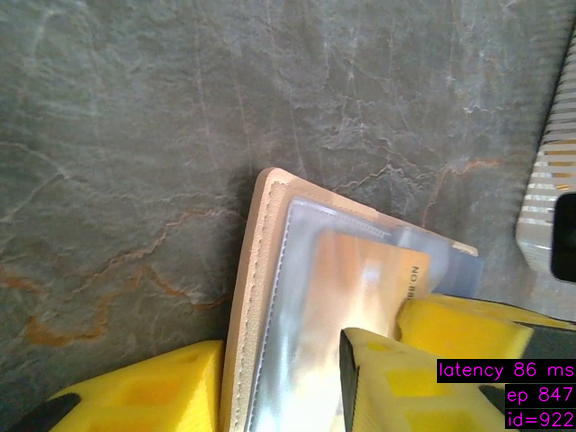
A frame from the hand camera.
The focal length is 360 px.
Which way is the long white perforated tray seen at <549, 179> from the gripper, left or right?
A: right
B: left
A

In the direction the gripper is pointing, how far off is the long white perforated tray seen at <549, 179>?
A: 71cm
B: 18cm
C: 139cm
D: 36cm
B

